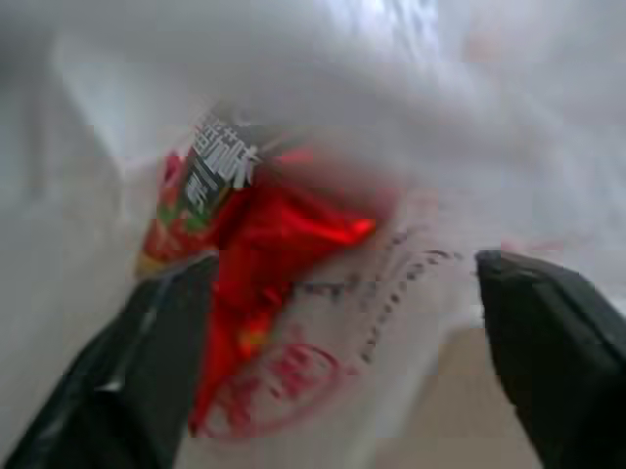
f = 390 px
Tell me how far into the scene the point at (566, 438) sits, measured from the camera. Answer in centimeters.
6.7 centimeters
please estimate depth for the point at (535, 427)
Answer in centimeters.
7.4 centimeters
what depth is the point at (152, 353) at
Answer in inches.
2.6 inches
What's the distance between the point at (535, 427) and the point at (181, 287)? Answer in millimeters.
75 millimeters
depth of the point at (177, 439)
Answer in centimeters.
7.3 centimeters
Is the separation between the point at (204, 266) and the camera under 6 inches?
yes
